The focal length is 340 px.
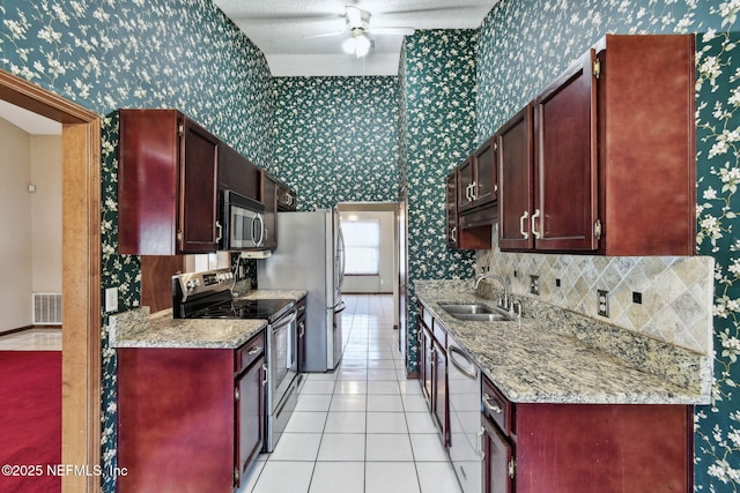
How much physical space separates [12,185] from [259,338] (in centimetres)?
559

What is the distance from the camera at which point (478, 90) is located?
142 inches

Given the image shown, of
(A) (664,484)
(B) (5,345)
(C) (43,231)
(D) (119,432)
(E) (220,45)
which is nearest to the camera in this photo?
(A) (664,484)

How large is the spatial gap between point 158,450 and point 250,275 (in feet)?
7.40

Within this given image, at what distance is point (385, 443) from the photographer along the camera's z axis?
7.95 feet

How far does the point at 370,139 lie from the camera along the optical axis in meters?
4.88

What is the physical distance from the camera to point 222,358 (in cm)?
180

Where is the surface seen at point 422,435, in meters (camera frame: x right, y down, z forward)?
(0.40, 1.43, 2.53)

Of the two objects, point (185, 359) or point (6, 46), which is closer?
point (6, 46)

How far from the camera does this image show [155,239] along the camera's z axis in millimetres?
1792

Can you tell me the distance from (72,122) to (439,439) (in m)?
2.95

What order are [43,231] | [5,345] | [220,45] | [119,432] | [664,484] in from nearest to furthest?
[664,484] → [119,432] → [220,45] → [5,345] → [43,231]

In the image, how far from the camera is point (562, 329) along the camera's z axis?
1.91 meters

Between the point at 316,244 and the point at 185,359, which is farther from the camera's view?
the point at 316,244

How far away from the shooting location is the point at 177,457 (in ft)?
5.87

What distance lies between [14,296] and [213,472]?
18.1 ft

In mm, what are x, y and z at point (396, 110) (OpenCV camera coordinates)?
(376, -1974, 4859)

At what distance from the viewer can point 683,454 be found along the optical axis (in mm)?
1143

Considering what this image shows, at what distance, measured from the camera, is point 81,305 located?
163 cm

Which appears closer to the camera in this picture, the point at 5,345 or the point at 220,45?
the point at 220,45

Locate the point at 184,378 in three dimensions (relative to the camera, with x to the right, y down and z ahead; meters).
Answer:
(-0.99, 0.71, 1.80)

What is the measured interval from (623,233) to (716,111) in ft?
1.60

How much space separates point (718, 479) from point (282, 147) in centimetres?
493
